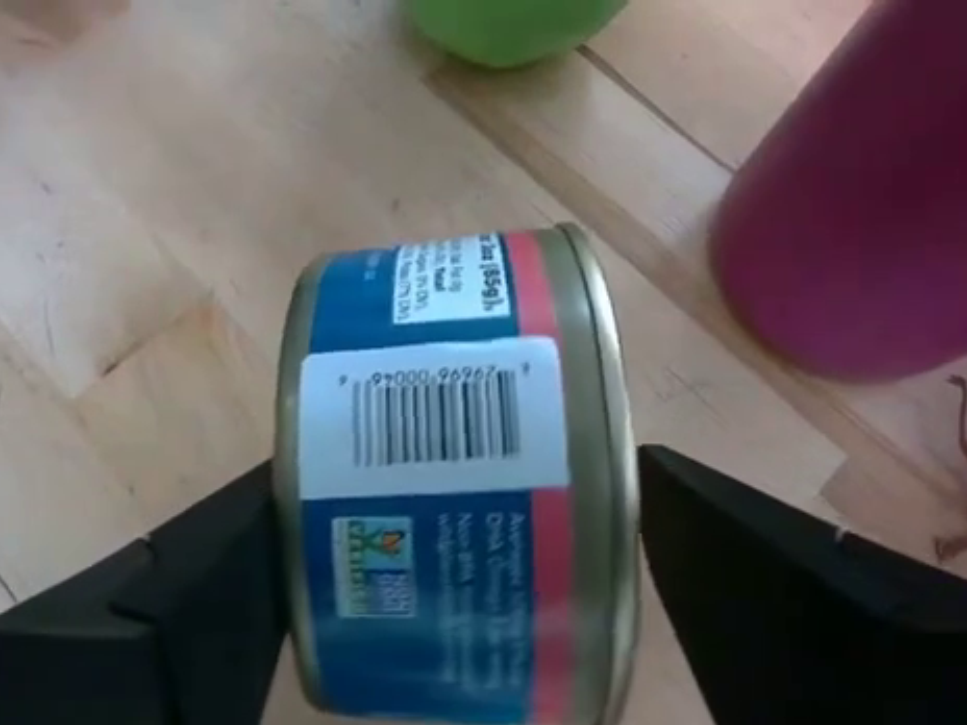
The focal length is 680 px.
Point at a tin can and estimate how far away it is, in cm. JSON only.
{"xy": [447, 490], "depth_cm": 8.1}
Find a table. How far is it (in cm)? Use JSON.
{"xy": [11, 251], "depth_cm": 17.9}
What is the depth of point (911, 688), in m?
0.055
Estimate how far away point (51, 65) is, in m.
0.198
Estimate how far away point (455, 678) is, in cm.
8.6
